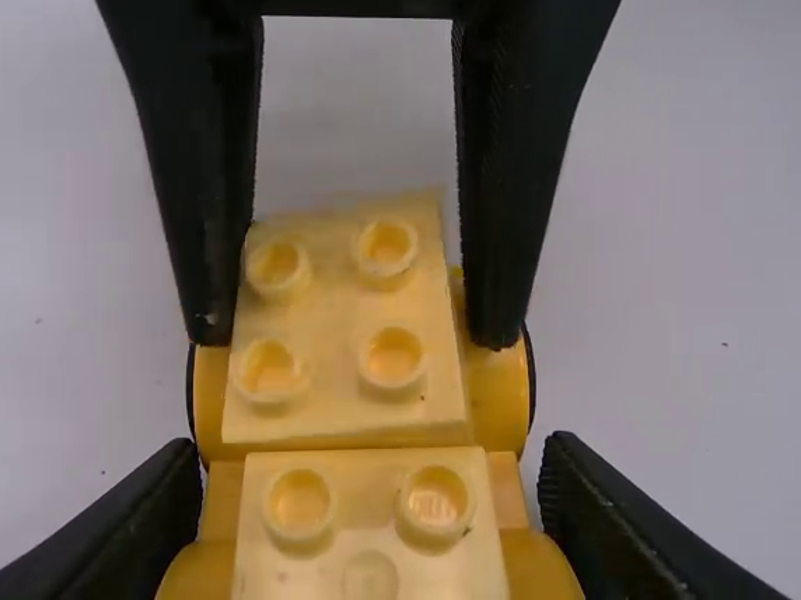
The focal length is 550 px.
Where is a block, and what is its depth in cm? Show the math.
Pixel: (387, 523)
Opposite edges: (238, 523), (496, 523)
Size in pixels = 496 - 238 = 258 px
Real size ≈ 2.9 cm
Distance = focal length · real size / size in pixels = 550 · 2.9 / 258 = 6.2 cm
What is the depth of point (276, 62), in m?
0.206
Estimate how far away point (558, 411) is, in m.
0.117
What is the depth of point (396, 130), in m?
0.180
